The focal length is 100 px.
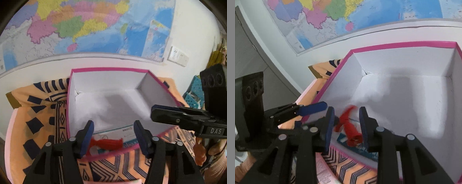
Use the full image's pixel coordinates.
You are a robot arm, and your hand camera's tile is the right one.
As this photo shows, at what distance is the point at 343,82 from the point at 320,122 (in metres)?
0.20

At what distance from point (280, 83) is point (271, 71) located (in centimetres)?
20.7

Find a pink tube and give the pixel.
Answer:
[327,174]

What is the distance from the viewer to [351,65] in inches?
11.83

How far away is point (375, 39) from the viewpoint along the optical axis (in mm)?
277

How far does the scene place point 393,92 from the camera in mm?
256

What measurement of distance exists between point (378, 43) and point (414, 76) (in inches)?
5.63

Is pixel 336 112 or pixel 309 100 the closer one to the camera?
pixel 336 112

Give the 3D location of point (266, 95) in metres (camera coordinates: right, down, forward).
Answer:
(-1.061, 0.066, 1.049)

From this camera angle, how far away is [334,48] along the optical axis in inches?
15.75

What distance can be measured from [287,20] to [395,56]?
21.29 inches

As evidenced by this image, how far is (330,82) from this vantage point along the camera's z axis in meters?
0.25

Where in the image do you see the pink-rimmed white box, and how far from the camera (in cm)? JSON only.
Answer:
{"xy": [401, 45], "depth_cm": 19.8}

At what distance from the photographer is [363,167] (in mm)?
174

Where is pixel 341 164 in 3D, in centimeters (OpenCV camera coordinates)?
(-1.5, 16.8, 19.9)

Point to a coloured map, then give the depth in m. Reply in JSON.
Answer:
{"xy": [350, 3], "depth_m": 0.209}

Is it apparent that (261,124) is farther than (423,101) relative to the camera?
No

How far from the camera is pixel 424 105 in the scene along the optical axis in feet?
0.61

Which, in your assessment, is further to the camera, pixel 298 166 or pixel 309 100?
pixel 309 100

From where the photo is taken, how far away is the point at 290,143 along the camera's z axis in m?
0.07
